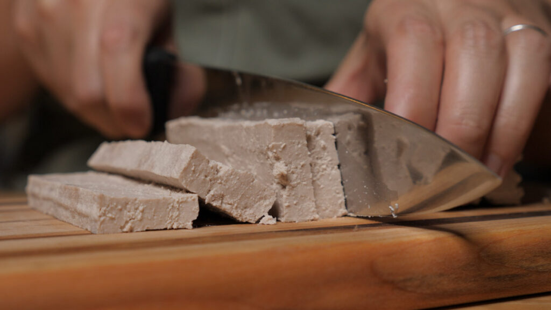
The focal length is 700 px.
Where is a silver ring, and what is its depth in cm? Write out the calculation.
Pixel: (523, 27)
Edge pixels: (503, 30), (546, 32)
Apparent span = √((546 − 503)² + (32 − 30)²) = 43 px
True span ≈ 1.9 cm
Distance from the camera = focal length × true span ÷ apparent span = 700 × 1.9 ÷ 43 = 30.9 cm
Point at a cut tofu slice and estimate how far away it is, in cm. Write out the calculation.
Pixel: (187, 175)
Edge pixels: (99, 146), (273, 202)
Apparent span = √((273 − 99)² + (202 − 146)²) = 183 px
True span ≈ 6.9 cm
Distance from the camera = focal length × true span ÷ apparent span = 700 × 6.9 ÷ 183 = 26.4 cm
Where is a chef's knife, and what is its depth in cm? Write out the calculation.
Pixel: (361, 138)
Edge pixels: (146, 61), (485, 194)
Apparent span = √((485 − 146)² + (194 − 61)²) = 364 px
True span ≈ 14.1 cm
Distance from the camera = focal length × true span ÷ apparent span = 700 × 14.1 ÷ 364 = 27.1 cm
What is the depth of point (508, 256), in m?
0.251
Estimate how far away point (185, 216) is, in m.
0.257
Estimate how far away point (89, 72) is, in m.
0.410
